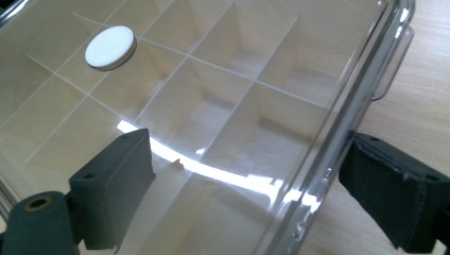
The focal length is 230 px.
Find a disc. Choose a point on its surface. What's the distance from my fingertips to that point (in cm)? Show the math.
Where the fingertips would meet: at (242, 145), depth ≈ 11.2 cm
Disc: at (110, 47), depth ≈ 14.5 cm
Ahead = object depth − fingertip depth = 14.5 − 11.2 = 3.3 cm
Right of the fingertips ≈ -8.1 cm
Down from the fingertips ≈ -5.9 cm
Distance = √(ahead² + right² + down²) = √(3.3² + (-8.1)² + (-5.9)²) = 10.6 cm
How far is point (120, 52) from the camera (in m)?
0.14
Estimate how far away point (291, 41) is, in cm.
16.8
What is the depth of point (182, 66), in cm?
16.8
